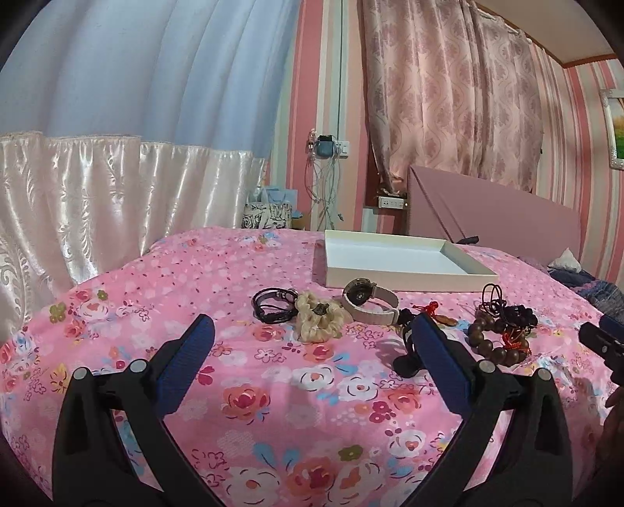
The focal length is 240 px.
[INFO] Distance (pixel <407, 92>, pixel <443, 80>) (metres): 0.274
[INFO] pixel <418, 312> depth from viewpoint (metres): 0.298
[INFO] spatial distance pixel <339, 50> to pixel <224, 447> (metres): 1.592
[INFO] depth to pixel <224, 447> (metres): 0.110
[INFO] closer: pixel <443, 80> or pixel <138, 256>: pixel <138, 256>
